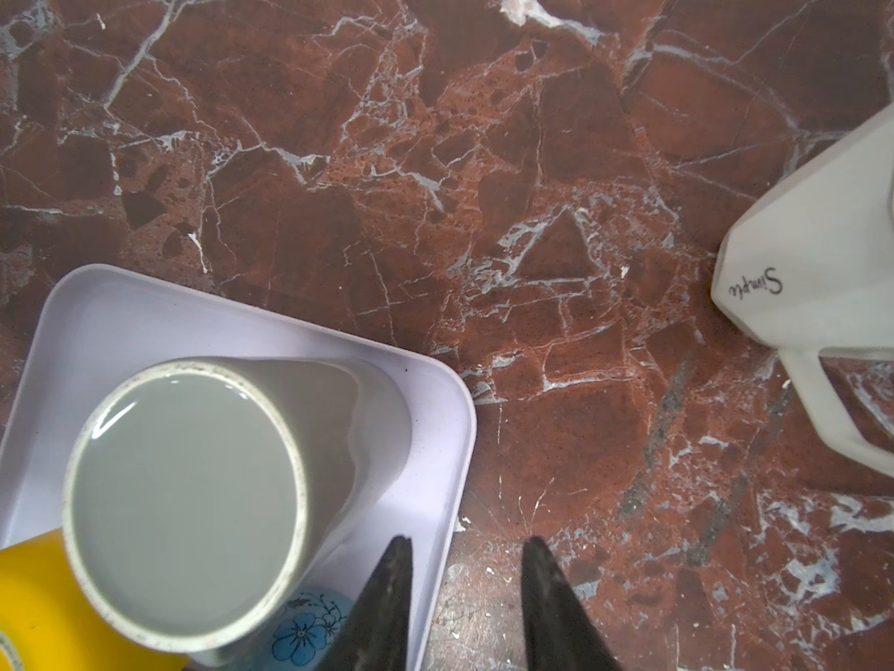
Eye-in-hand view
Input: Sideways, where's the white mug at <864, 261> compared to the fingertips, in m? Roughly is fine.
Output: Right by 0.12 m.
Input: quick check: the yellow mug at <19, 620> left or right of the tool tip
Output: Left.
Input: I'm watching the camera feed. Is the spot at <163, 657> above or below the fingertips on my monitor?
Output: Below.
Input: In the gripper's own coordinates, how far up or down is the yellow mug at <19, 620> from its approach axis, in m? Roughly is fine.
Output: Down by 0.05 m.
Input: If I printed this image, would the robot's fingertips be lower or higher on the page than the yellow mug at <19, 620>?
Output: Higher.
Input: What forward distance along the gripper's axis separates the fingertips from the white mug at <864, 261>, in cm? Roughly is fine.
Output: 5 cm.
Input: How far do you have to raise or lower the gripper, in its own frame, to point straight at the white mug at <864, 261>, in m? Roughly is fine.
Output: Up by 0.06 m.
